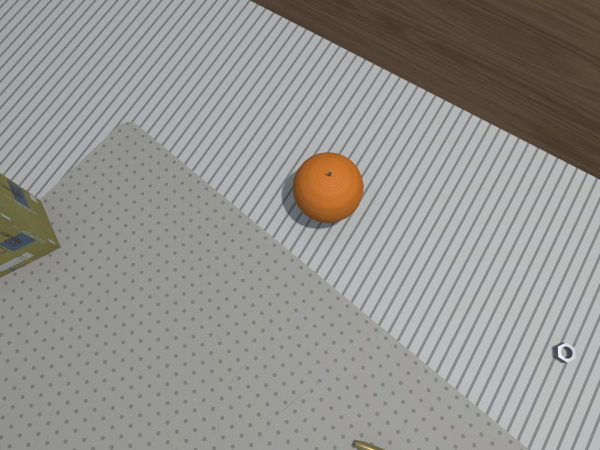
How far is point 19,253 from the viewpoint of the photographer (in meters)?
0.467

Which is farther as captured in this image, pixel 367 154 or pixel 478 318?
pixel 367 154

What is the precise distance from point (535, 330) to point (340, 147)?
265 mm

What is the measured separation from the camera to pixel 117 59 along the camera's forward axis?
22.16 inches

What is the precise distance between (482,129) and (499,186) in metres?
0.067

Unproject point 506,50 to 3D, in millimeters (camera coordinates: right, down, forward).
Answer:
(207, -174, 497)

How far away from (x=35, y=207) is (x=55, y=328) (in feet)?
0.393

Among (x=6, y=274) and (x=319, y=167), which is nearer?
(x=319, y=167)

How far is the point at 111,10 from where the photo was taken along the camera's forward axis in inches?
22.93

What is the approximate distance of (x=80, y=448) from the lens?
1.457ft

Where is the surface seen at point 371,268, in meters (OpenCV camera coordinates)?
(0.071, 0.044, 0.493)

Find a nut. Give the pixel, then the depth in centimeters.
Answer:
(569, 350), 46.6 centimeters

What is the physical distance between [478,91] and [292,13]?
0.825 ft

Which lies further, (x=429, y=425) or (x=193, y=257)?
(x=193, y=257)

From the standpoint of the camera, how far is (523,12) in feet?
1.472

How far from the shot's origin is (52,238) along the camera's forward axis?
0.486 metres

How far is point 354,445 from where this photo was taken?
439 millimetres

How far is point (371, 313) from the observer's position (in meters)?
0.480
